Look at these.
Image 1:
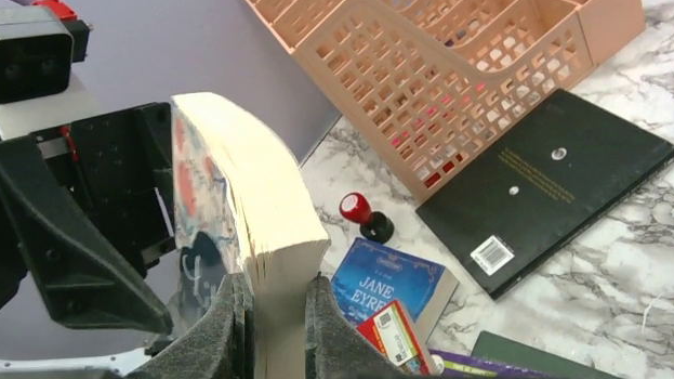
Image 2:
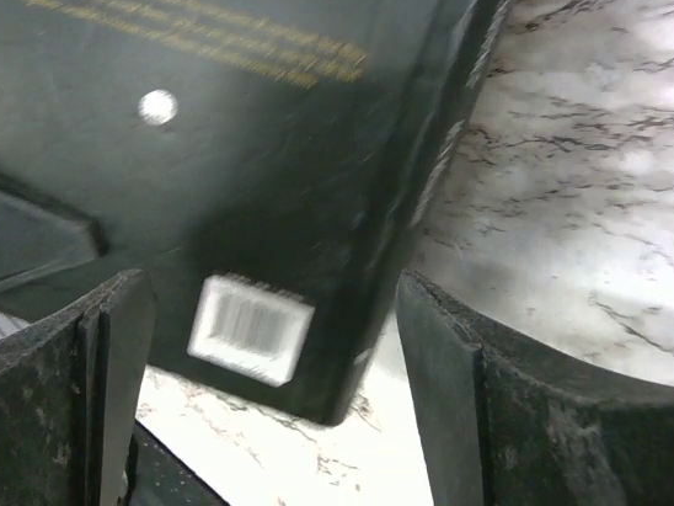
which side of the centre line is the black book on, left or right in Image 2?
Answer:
Left.
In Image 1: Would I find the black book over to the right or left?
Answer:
Right.
